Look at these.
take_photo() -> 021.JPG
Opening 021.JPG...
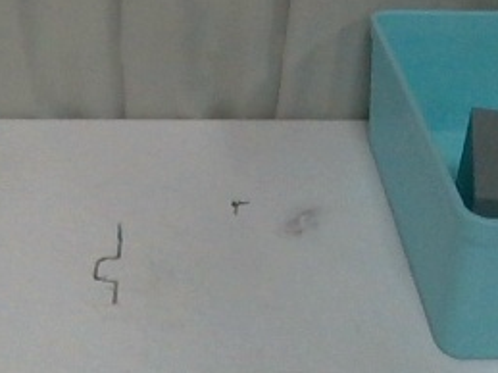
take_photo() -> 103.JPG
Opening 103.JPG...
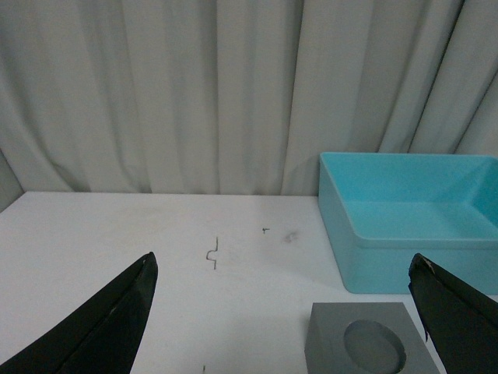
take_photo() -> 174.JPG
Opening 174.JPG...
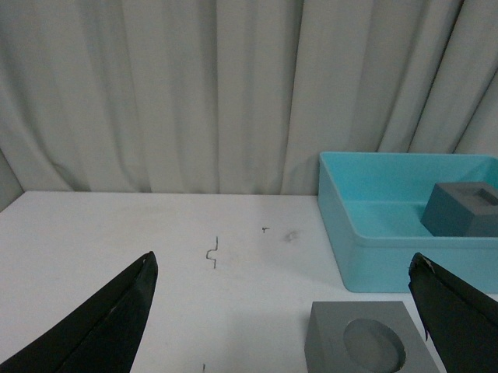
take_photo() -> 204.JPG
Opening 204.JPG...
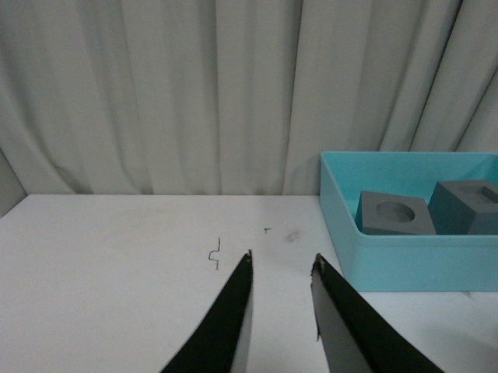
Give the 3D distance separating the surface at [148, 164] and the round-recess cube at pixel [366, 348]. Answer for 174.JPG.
45.3 centimetres
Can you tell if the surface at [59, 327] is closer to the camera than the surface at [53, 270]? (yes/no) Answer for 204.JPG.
yes
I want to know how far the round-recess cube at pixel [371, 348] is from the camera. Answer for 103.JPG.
27.5 centimetres
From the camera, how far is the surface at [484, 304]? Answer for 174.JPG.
7.5 centimetres
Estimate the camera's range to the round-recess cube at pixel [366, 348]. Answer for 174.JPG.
27.4 centimetres
